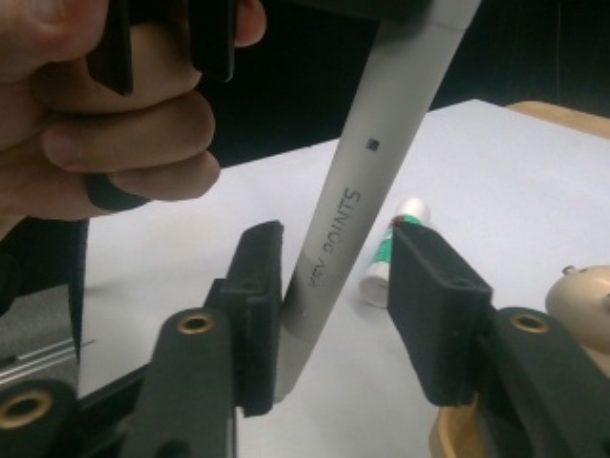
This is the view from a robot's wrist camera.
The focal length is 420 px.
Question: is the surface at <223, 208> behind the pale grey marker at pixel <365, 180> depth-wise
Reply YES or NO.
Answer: YES

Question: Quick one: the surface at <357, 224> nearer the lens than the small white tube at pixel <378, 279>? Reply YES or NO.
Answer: YES

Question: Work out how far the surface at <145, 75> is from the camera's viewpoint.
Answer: Roughly 12 centimetres from the viewpoint.

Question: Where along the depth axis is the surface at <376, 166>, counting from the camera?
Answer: Looks like 8 centimetres.

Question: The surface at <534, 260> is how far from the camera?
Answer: 28 centimetres, roughly.

